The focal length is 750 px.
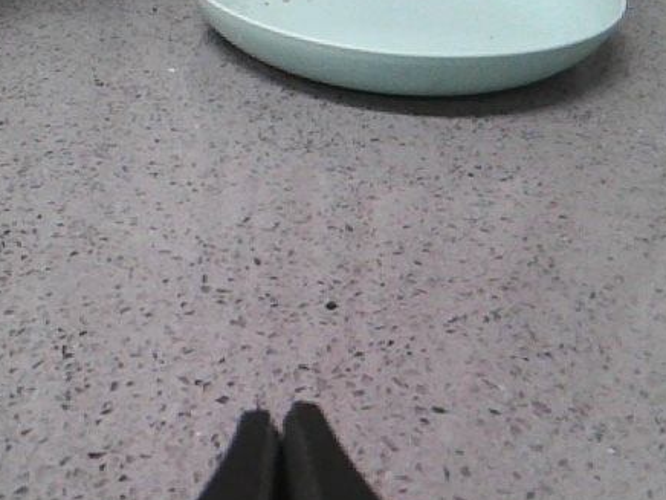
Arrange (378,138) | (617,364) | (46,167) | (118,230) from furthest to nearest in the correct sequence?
1. (378,138)
2. (46,167)
3. (118,230)
4. (617,364)

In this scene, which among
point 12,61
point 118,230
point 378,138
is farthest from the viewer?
point 12,61

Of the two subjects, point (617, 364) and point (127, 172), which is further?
point (127, 172)

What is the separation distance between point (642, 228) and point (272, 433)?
184mm

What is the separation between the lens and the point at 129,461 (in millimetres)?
159

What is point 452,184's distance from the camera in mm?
259

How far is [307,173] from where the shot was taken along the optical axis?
0.26 meters

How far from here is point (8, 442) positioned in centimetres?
15.9

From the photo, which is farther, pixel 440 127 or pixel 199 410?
pixel 440 127

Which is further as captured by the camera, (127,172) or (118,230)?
(127,172)

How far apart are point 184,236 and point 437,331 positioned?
0.264 ft

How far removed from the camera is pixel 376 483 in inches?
6.35

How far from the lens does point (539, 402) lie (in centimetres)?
18.4

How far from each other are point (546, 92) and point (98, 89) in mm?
184

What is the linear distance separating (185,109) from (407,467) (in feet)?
0.57

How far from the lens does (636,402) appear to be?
0.614 feet

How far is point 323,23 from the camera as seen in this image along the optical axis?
1.179ft

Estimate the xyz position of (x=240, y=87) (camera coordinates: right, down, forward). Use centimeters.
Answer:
(-3.8, -6.6, 30.4)

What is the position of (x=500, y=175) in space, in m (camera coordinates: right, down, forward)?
(0.058, -0.026, 0.267)

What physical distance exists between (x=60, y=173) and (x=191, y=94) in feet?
0.24

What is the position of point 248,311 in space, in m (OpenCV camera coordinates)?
(-0.023, 0.016, 0.200)

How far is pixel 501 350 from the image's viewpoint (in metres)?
0.20

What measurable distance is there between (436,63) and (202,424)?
0.17 metres
